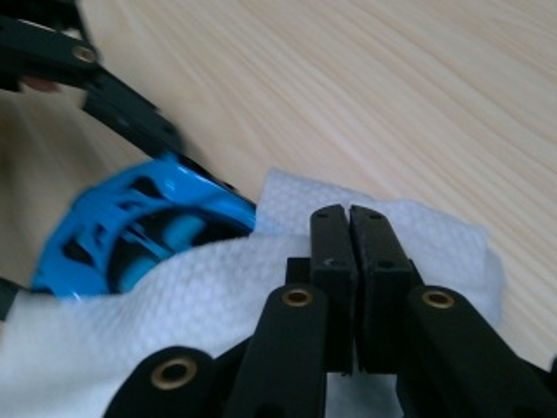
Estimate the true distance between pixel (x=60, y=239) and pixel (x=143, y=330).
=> roughly 6.2 cm
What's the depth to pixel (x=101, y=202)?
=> roughly 14.2 cm
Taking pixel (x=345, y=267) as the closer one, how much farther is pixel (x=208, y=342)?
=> roughly 2.3 cm
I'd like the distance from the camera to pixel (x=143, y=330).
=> roughly 9.6 cm
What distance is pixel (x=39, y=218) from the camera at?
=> roughly 16.5 cm
